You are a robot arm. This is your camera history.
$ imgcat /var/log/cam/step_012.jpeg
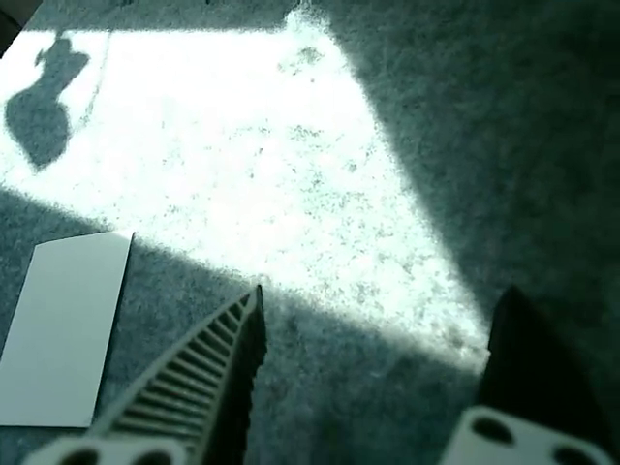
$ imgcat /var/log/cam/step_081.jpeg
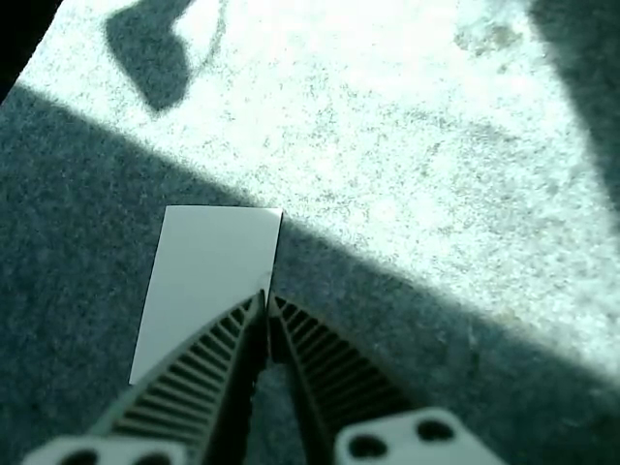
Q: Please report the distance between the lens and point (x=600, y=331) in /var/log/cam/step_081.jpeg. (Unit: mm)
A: Around 148 mm
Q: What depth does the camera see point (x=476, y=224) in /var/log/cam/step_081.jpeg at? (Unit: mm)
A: Around 171 mm
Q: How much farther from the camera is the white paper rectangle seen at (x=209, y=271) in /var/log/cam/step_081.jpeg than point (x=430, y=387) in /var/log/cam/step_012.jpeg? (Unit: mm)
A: 72 mm
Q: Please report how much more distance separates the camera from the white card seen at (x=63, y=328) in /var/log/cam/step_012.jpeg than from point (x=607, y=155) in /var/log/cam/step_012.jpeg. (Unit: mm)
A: Around 54 mm
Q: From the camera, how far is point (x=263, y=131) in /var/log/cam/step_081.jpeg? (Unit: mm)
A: Around 219 mm
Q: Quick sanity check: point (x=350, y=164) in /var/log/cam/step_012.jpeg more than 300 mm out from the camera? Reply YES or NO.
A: NO
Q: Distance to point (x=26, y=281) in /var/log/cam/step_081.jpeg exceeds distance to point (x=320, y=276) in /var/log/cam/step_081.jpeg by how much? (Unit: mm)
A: Around 62 mm
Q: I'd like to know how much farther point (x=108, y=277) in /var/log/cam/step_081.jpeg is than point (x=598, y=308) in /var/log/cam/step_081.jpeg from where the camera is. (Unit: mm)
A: Around 81 mm
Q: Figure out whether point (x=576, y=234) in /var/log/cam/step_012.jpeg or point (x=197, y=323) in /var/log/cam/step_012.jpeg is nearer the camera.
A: Point (x=576, y=234) in /var/log/cam/step_012.jpeg
